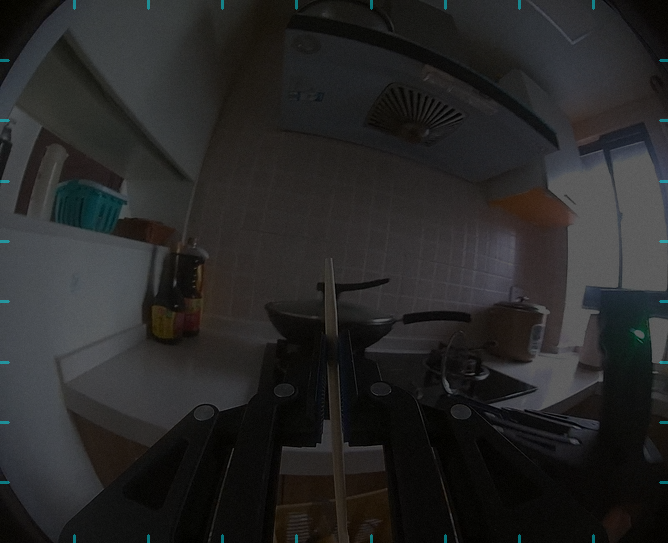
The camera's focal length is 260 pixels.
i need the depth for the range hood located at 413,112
0.660 m
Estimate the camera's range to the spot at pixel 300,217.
0.867 m
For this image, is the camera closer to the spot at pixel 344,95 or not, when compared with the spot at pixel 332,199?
yes
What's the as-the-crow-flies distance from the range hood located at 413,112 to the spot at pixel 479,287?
0.785 m
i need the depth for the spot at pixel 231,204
0.818 m
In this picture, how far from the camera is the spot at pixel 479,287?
1.022 m
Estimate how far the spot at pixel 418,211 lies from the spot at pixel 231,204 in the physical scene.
0.704 m
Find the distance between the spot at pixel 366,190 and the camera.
0.912 m
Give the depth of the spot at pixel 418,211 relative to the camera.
0.955 m
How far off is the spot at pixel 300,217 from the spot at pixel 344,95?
0.440 m
